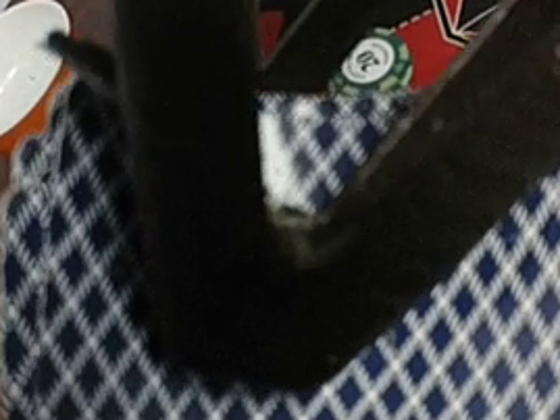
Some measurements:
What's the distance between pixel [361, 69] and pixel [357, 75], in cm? approximately 0.4 centimeters
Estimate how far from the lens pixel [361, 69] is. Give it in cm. approximately 33.0 centimeters
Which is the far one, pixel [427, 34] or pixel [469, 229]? pixel [427, 34]
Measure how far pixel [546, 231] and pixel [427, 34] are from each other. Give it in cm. approximately 33.5 centimeters
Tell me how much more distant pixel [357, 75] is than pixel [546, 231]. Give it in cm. approximately 27.5 centimeters
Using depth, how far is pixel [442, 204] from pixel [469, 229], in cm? approximately 0.3 centimeters
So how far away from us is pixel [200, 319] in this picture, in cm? approximately 5.5 centimeters
